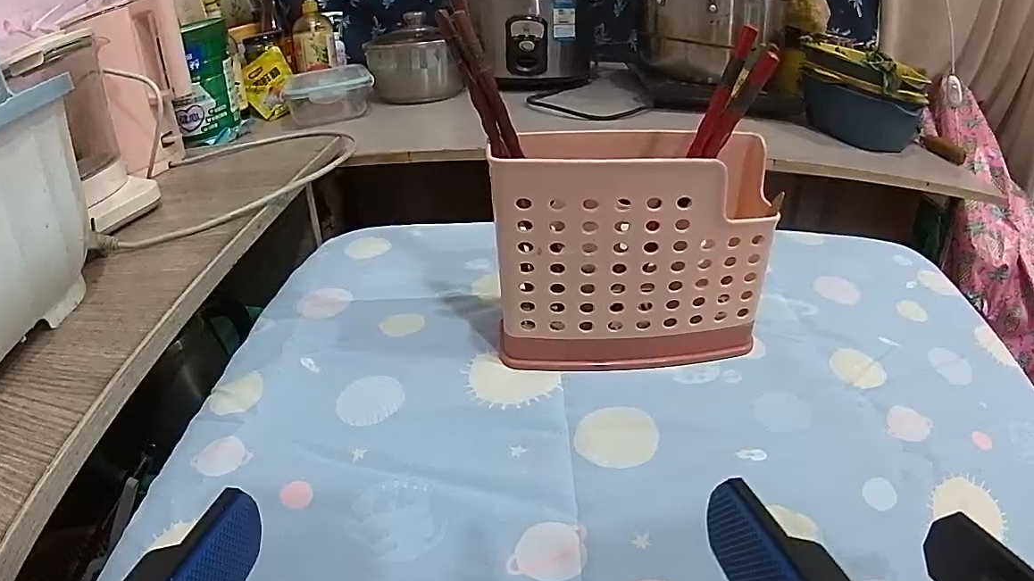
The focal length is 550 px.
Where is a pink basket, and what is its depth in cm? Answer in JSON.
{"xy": [634, 256], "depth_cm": 32.4}
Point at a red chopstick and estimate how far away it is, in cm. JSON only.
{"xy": [747, 34], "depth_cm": 24.0}
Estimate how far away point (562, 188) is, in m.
0.30
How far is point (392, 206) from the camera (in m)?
0.83
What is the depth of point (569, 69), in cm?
90.5
